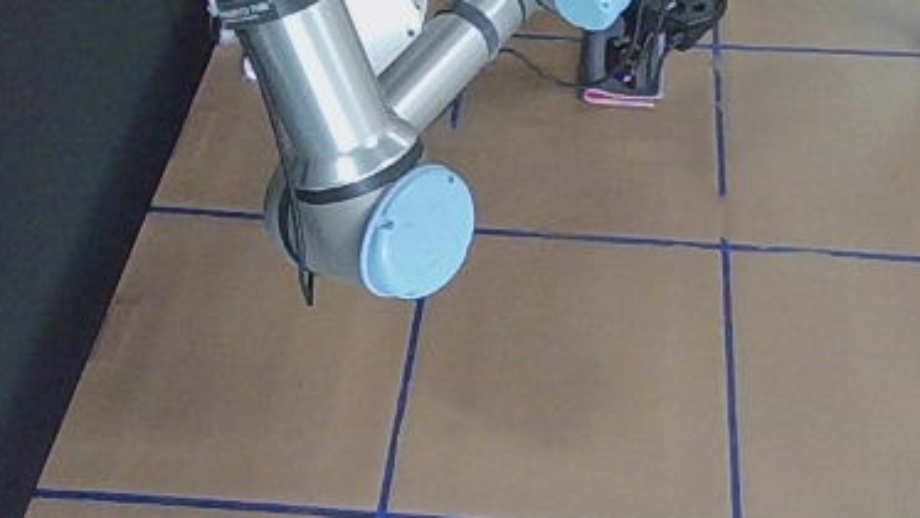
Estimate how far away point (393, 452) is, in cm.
106.5
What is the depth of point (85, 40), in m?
1.230
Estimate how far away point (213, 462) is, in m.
1.057
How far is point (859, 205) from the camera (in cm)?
127.8
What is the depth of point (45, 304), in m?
1.205
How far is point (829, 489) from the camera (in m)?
1.040
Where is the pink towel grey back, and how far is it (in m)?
(600, 94), 1.391 m
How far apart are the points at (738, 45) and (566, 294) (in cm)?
55.4
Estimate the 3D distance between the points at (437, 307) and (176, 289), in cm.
34.5
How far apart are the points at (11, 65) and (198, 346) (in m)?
0.394
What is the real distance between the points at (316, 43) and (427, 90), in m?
0.264
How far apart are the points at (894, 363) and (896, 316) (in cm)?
7.4
